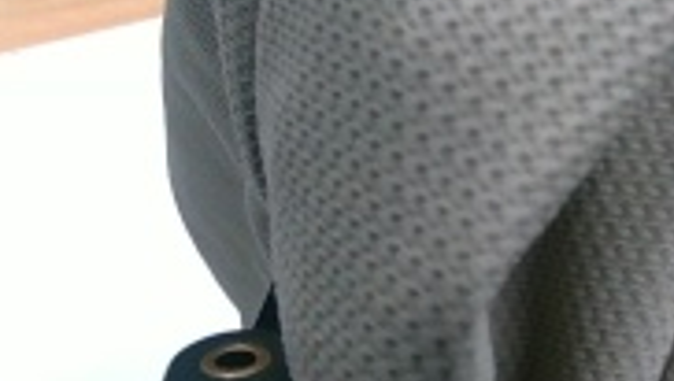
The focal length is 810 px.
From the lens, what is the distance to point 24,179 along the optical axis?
0.370 m

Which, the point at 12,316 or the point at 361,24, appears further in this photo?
the point at 12,316

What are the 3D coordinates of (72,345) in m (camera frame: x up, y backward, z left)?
(-0.055, -0.295, 0.092)

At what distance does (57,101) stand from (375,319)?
1.311 feet

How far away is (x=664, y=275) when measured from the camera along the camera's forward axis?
0.060 metres

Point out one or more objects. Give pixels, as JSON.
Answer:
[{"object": "bunched beige mesh cloth", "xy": [542, 231]}]

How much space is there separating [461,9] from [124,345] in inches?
10.64

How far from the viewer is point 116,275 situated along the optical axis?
0.333 m

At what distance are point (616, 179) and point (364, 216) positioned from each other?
1.9 centimetres

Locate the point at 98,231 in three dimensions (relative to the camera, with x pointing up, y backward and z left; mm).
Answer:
(-18, -352, 98)

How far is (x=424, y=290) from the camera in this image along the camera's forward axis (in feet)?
0.184

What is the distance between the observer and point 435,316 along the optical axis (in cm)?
5.7

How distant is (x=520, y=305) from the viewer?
0.213ft

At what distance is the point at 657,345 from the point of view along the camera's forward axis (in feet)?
0.204

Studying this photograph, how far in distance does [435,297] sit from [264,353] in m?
0.031

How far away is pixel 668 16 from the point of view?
0.169 feet

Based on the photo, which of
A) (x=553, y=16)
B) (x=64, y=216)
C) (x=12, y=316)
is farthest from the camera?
(x=64, y=216)

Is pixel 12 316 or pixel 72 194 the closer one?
pixel 12 316
